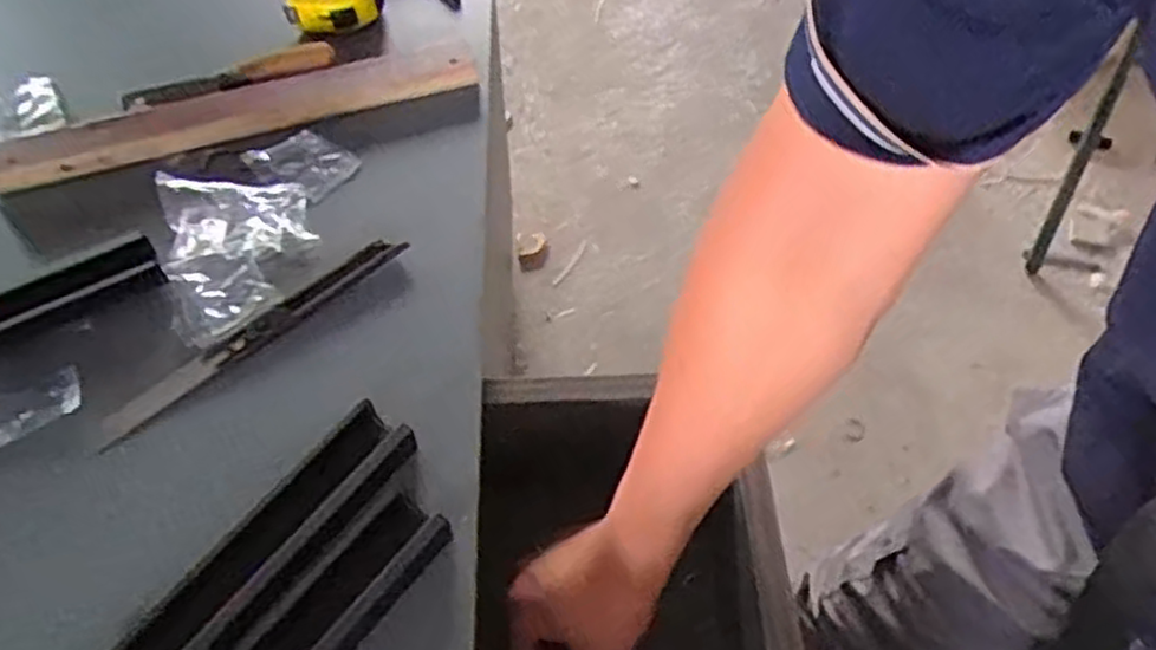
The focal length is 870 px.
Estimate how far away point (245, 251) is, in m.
0.589
